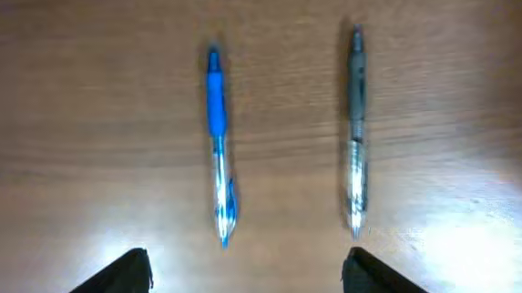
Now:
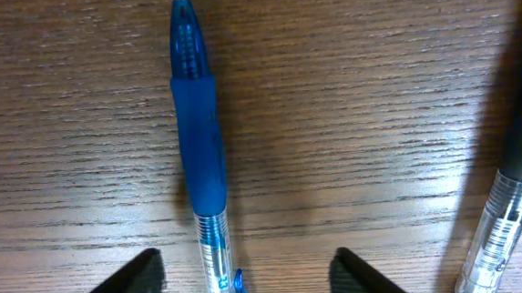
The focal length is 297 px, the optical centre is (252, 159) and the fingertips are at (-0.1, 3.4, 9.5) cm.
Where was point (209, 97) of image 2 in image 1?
[220, 80]
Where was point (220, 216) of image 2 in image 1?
[223, 137]
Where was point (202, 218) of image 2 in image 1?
[214, 138]
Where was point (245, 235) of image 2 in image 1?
[236, 158]
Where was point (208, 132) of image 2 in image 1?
[219, 96]
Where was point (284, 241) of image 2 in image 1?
[256, 163]
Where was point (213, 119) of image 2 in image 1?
[221, 89]
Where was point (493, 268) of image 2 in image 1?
[357, 172]
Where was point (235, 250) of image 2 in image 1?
[230, 166]
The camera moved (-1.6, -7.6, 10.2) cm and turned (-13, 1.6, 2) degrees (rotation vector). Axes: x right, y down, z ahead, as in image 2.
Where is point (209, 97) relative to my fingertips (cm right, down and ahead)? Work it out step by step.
In image 1: (220, 80)
Lens distortion: small
Corrected for the turn = (220, 80) rotated by (13, -1.6, -2) degrees = (204, 3)
Disparity in y = 3 - 97 = -94 px
Pixels from centre = 3 - 159 = -156 px
Depth = (focal length · move down - pixels from centre · move ahead) / disparity = (297 · (-7.6) - (-156) · 10.2) / (-94) = (-2257.2 - (-1591.2)) / (-94) = -666 / (-94) = 7.1 cm
Right of the camera = (x - centre x) · depth / focal length = (209 - 252) · 7.1 / 297 = -1.0 cm
Down from the camera = (y - centre y) · depth / focal length = (97 - 159) · 7.1 / 297 = -1.5 cm
From the fingertips = (right, down, depth) - fingertips = (-1.0, -1.5, 7.1) - (-0.1, 3.4, 9.5) = (-0.9, -4.9, -2.4) cm
Between the fingers? no
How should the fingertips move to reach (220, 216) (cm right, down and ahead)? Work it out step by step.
In image 1: (223, 137)
Lens distortion: small
Corrected for the turn = (223, 137) rotated by (13, -1.6, -2) degrees = (211, 68)
Disparity in y = 68 - 216 = -148 px
Pixels from centre = 68 - 159 = -91 px
Depth = (focal length · move down - pixels from centre · move ahead) / disparity = (297 · (-7.6) - (-91) · 10.2) / (-148) = (-2257.2 - (-928.2)) / (-148) = -1329 / (-148) = 9.0 cm
Right of the camera = (x - centre x) · depth / focal length = (220 - 252) · 9.0 / 297 = -1.0 cm
Down from the camera = (y - centre y) · depth / focal length = (216 - 159) · 9.0 / 297 = 1.7 cm
From the fingertips = (right, down, depth) - fingertips = (-1.0, 1.7, 9.0) - (-0.1, 3.4, 9.5) = (-0.9, -1.7, -0.5) cm
Between the fingers? maybe
